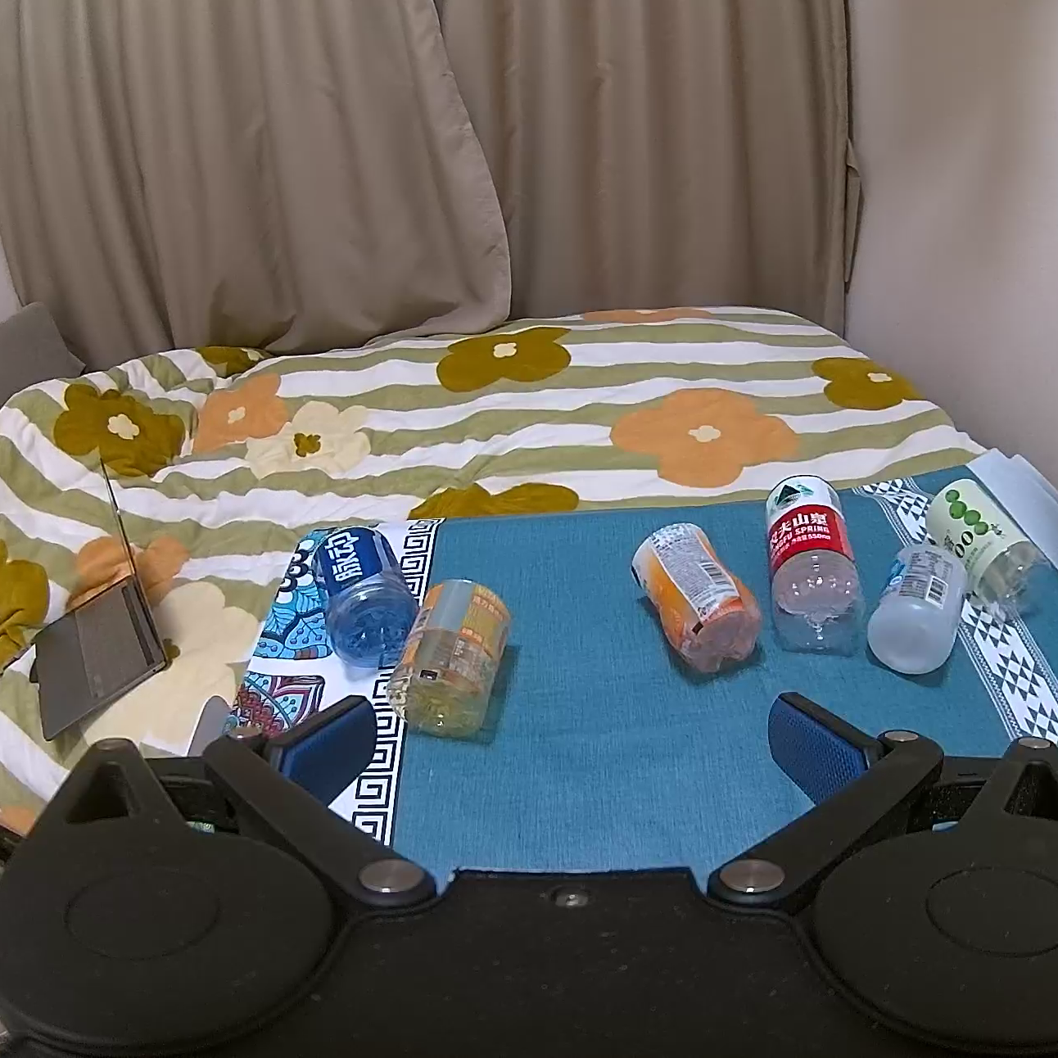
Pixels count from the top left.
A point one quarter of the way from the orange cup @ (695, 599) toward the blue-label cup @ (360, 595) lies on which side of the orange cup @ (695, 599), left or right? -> left
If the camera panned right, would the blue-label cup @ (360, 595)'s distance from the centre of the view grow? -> yes
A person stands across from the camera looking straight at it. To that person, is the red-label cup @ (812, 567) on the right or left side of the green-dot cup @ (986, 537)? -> right
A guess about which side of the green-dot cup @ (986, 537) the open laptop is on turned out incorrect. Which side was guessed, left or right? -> right
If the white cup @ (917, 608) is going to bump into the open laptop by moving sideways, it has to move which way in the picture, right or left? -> left
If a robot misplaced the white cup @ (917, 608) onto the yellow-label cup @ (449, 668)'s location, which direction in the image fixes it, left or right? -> right
